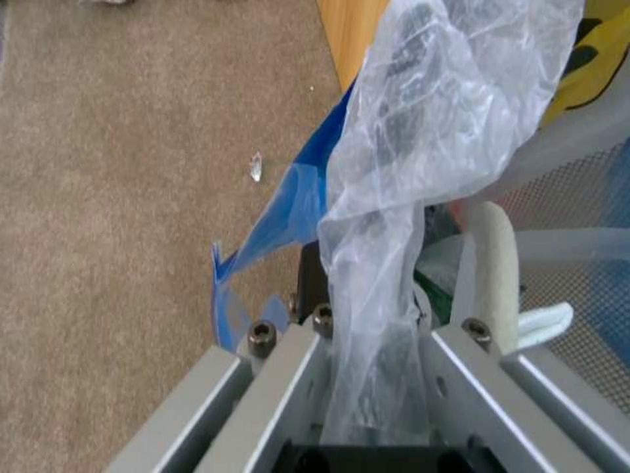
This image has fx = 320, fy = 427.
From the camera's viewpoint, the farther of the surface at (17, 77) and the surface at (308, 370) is the surface at (17, 77).
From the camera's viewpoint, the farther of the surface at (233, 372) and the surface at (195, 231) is the surface at (195, 231).
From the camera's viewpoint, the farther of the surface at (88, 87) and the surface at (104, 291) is the surface at (88, 87).
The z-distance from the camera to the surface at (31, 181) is 49.6 centimeters.
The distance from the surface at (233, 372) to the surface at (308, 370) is 1.9 centimeters.
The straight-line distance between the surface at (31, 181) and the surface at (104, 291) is 19.9 centimeters.
